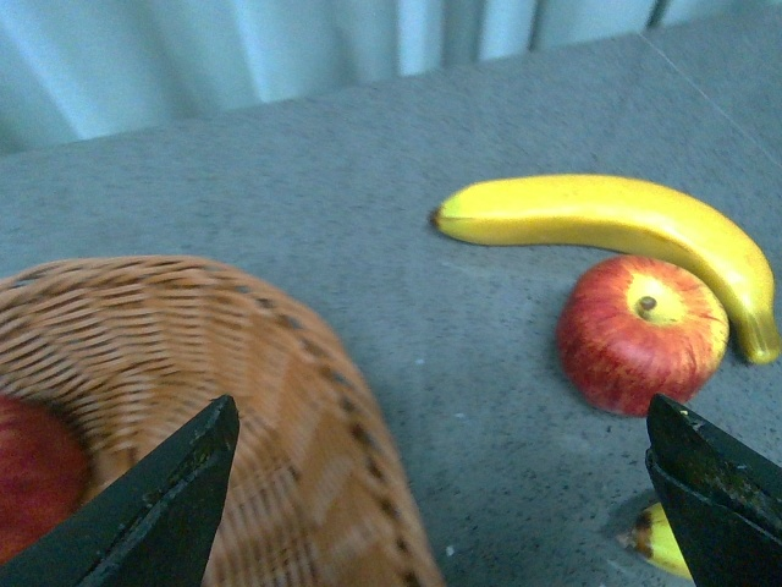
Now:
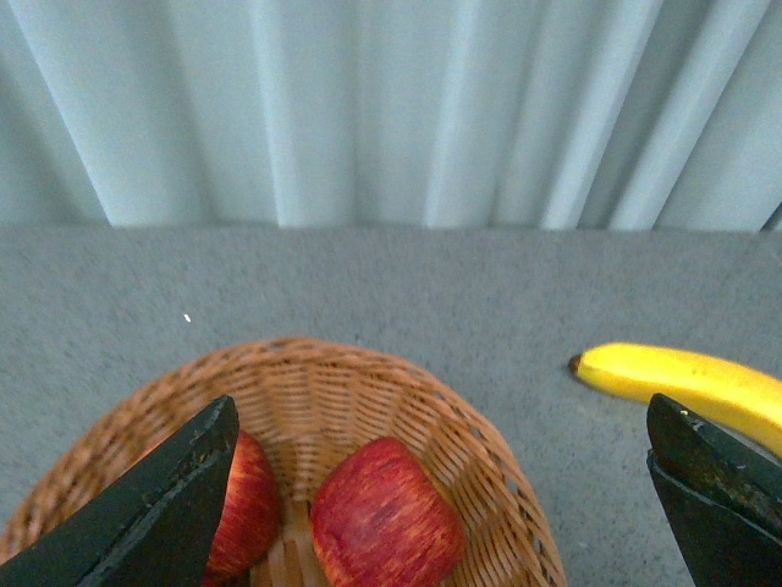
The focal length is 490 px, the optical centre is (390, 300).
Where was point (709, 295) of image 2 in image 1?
[591, 111]
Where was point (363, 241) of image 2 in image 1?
[189, 133]
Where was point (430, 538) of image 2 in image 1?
hidden
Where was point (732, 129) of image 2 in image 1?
out of view
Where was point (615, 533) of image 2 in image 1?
[495, 394]
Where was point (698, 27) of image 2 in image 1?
out of view
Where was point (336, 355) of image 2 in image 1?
[111, 270]
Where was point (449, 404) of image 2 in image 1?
[255, 297]
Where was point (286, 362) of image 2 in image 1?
[50, 293]
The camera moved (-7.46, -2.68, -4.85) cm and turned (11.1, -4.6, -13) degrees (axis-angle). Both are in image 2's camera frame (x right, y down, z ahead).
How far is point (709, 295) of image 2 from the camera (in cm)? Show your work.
Same point in image 1: (591, 111)
Lens distortion: small
With the camera's turn undone = (591, 111) rotated by (-11.1, 4.6, 13) degrees = (655, 261)
Shift in x = 655 - 709 = -54 px
Pixels from centre = 655 - 390 = 265 px
Depth = (focal length · move right - pixels from centre · move ahead) / shift = (490 · (-7.46) - 265 · (-4.85)) / (-54) = (-3655.4 - (-1285.25)) / (-54) = -2370.15 / (-54) = 43.9 cm
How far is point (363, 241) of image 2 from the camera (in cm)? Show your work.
Same point in image 1: (189, 133)
Lens distortion: small
With the camera's turn undone = (189, 133) rotated by (-11.1, 4.6, 13) degrees = (271, 203)
Shift in x = 271 - 363 = -92 px
Pixels from centre = 271 - 390 = -119 px
Depth = (focal length · move right - pixels from centre · move ahead) / shift = (490 · (-7.46) - (-119) · (-4.85)) / (-92) = (-3655.4 - 577.15) / (-92) = -4232.55 / (-92) = 46.0 cm
